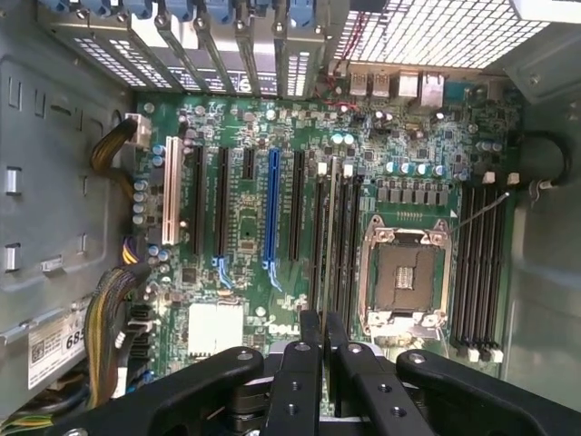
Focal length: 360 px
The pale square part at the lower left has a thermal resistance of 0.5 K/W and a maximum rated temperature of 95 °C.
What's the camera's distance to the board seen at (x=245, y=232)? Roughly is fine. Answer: About 0.30 m.
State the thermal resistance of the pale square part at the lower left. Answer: Its thermal resistance is 0.5 K/W.
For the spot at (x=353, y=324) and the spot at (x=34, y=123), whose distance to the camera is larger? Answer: The spot at (x=353, y=324).
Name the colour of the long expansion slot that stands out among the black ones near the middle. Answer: Blue
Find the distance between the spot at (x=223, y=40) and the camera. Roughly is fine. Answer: About 0.20 m.
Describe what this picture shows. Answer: A black robotic gripper reaches into an open computer case containing a green motherboard with slots, a processor socket and bundled cables.
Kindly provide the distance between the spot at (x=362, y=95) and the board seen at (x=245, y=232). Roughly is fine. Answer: About 0.14 m.
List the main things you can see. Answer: Green motherboard, metal case, cables, CPU socket, memory slots, black gripper
